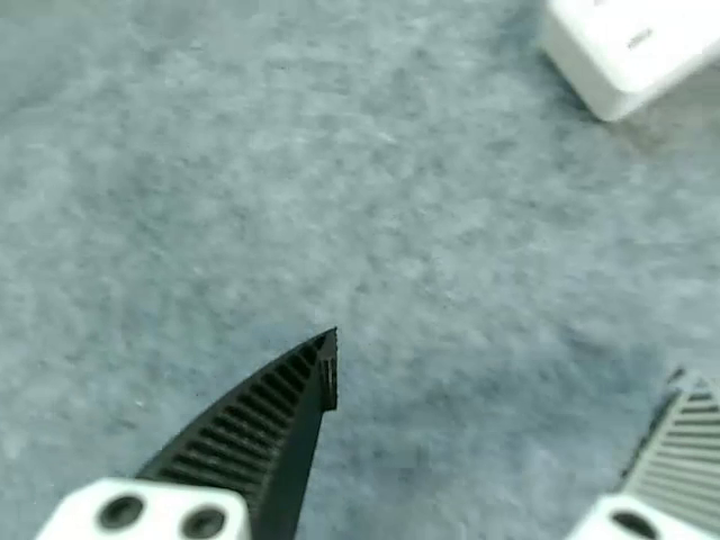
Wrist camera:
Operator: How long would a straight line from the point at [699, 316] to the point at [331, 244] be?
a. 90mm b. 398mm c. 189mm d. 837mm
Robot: a
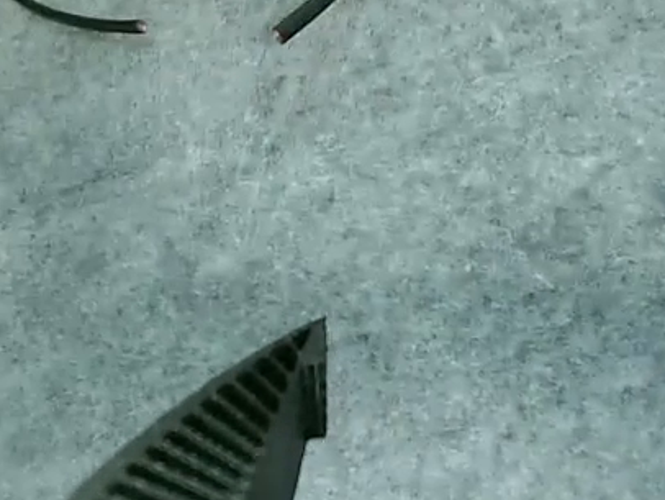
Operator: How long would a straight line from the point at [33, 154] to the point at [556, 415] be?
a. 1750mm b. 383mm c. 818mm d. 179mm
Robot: d
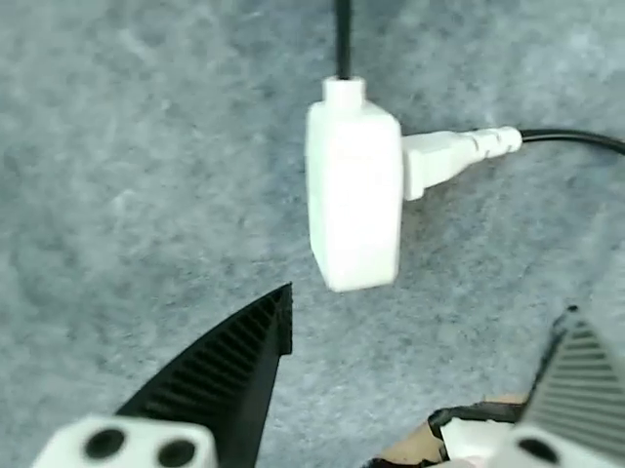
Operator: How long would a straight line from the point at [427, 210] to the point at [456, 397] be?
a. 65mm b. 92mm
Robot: b
